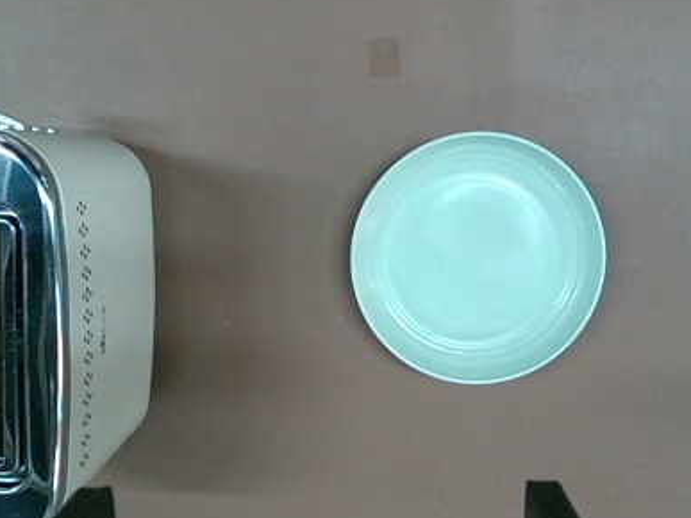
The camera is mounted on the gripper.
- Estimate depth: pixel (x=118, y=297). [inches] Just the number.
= 18.6
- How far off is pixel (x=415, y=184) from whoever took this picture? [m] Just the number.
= 0.538
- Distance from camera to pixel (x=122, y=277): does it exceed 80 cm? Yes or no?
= No
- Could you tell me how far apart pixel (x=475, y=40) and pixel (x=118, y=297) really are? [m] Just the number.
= 0.330
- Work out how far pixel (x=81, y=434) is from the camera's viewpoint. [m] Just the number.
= 0.431
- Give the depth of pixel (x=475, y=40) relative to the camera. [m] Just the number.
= 0.538
